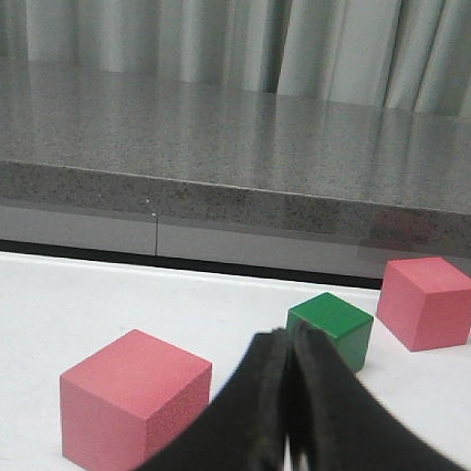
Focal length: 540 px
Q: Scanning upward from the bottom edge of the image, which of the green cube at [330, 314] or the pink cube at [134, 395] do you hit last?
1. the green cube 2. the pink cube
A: 1. the green cube
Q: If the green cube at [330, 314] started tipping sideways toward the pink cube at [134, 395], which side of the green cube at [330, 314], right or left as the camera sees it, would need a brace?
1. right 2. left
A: 2. left
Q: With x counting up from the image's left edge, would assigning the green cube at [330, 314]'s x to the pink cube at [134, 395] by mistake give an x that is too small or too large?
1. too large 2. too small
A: 1. too large
